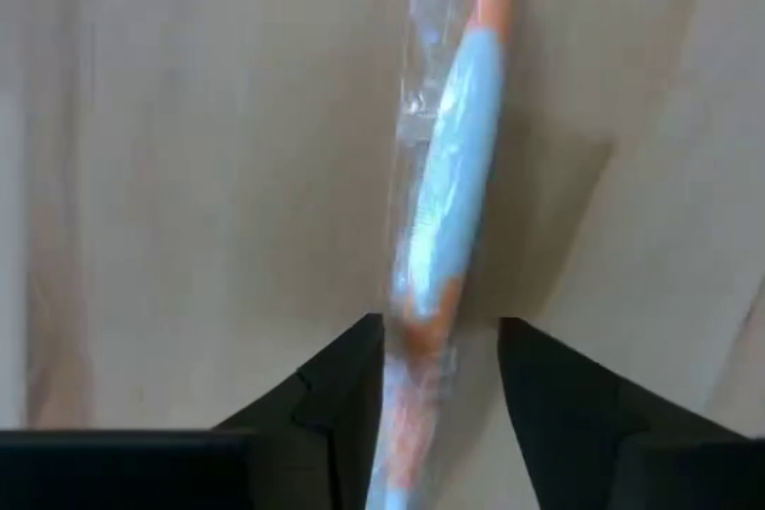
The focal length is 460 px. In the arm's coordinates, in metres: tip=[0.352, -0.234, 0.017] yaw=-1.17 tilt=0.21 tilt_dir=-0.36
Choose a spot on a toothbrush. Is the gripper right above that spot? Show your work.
Toothbrush: pixel (434, 257)
Spot straight below the gripper: (439, 336)
Offset right in the image ≈ -0.001 m
Offset up in the image ≈ 0.020 m
Image right, in the arm's axes = (cos(yaw), sin(yaw)) = (cos(-1.17), sin(-1.17)) = (0.390, -0.921)
Image up, in the arm's axes = (-sin(yaw), cos(yaw)) = (0.921, 0.390)
Move = offset right × image right + offset up × image up = -0.001 × (0.390, -0.921) + 0.020 × (0.921, 0.390) = (0.018, 0.009) m
Target = tip + move = (0.352, -0.234) + (0.018, 0.009) = (0.370, -0.225) m
Length of the move = √(0.018² + 0.009²) = 0.02012 m
Lined up (within 0.02 m)? 0.02012 ≥ 0.02, so no
